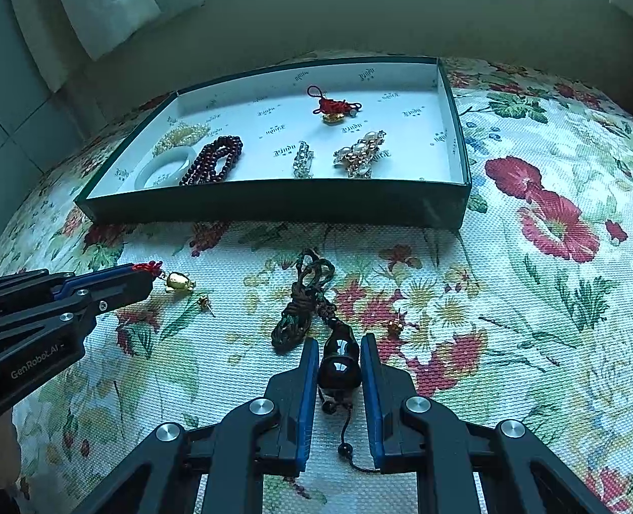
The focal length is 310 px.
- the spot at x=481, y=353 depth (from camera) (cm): 12.2
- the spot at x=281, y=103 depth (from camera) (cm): 30.5
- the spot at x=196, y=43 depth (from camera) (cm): 47.2
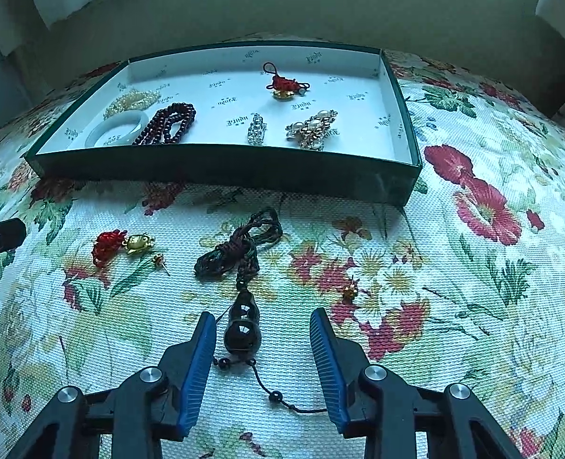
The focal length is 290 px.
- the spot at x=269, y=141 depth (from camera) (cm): 21.3
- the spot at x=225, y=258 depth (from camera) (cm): 14.8
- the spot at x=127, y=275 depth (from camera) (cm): 15.1
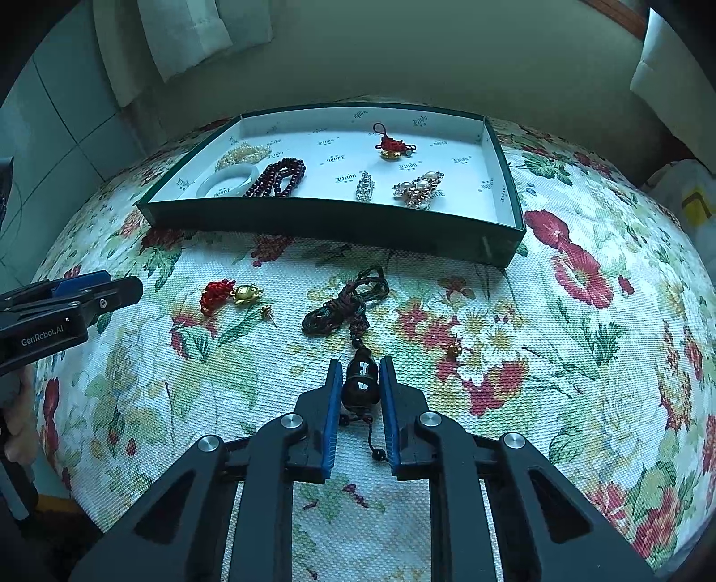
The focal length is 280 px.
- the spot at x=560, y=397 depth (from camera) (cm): 11.3
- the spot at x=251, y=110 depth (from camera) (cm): 46.7
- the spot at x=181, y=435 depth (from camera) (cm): 11.4
